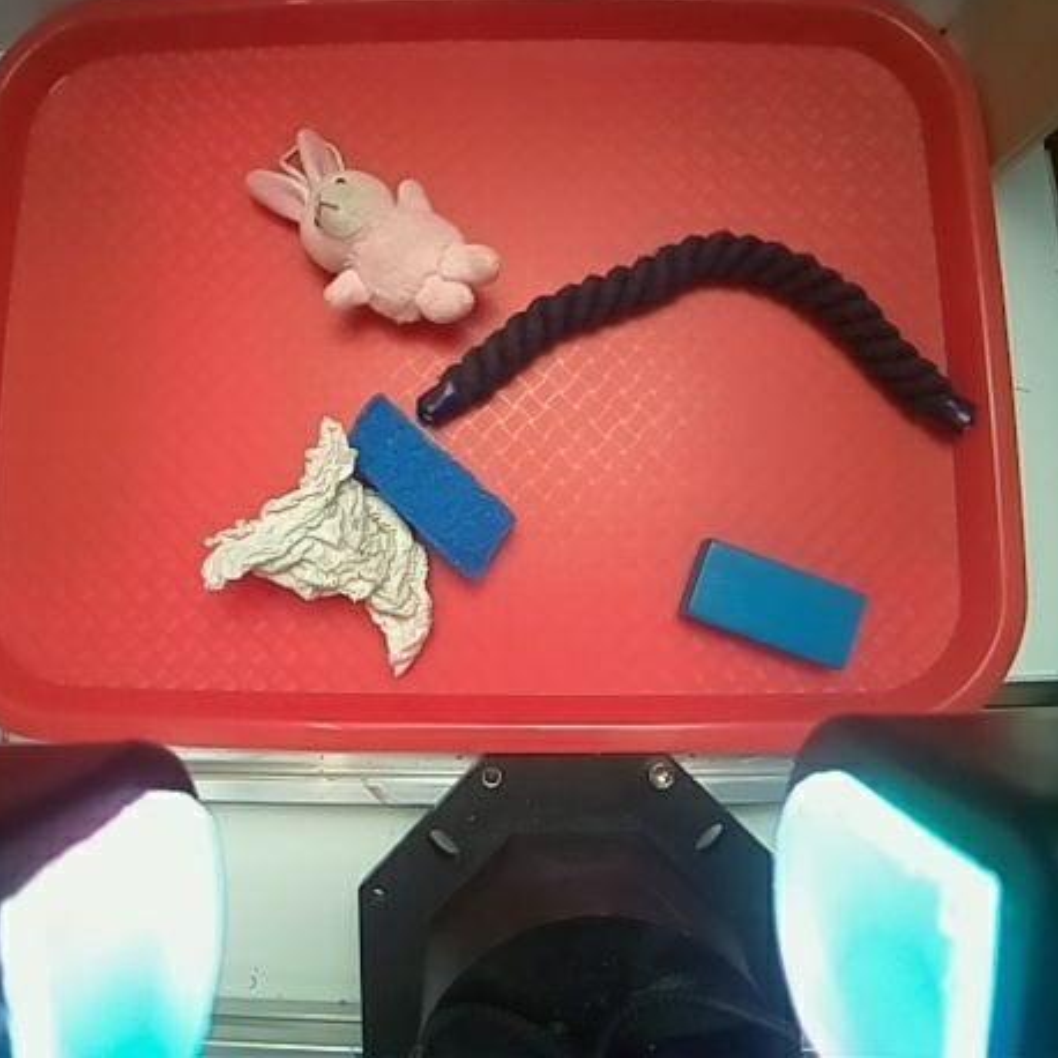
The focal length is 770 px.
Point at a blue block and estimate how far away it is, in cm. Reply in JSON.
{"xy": [772, 604], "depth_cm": 27.8}
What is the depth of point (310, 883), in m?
0.293
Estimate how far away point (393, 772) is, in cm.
29.0
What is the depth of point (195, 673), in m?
0.301
